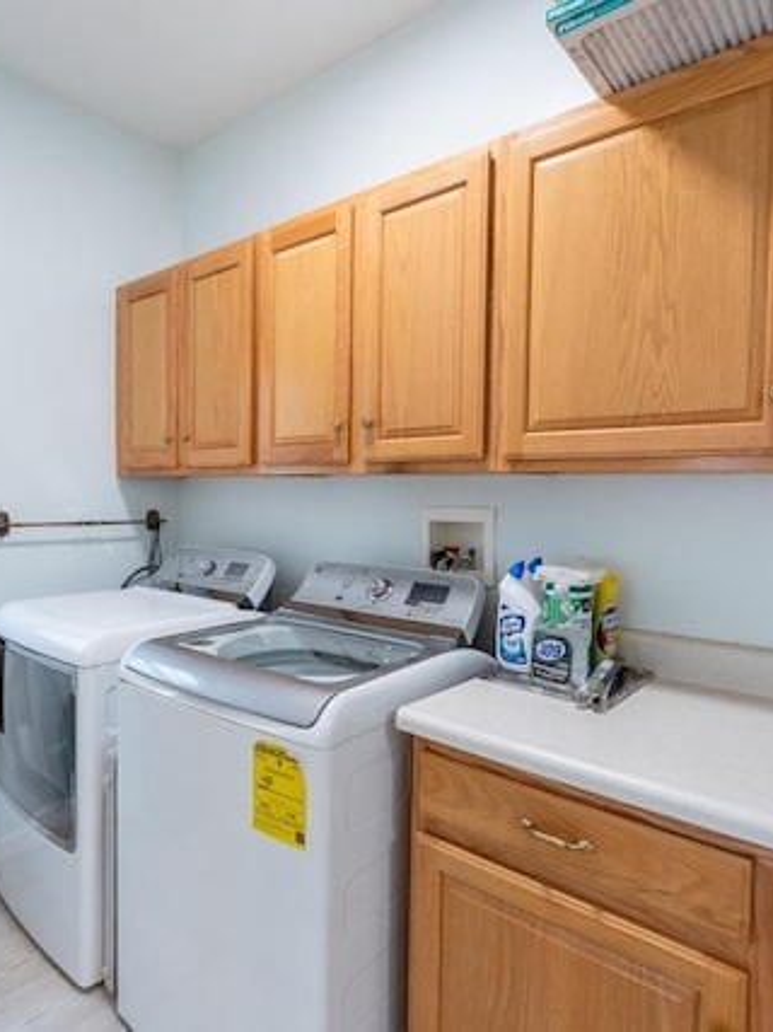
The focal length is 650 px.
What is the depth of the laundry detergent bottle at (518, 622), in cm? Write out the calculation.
Endpoints: (522, 560), (514, 673)
Real size ≈ 24.8 cm
Size in pixels = √((522 - 514)² + (673 - 560)²) = 113 px
Distance = focal length × real size / size in pixels = 650 × 24.8 / 113 = 142.7 cm
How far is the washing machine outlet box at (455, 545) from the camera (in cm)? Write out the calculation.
Endpoints: (488, 507), (488, 585)
Real size ≈ 22.1 cm
Size in pixels = 585 - 507 = 78 px
Distance = focal length × real size / size in pixels = 650 × 22.1 / 78 = 184.2 cm
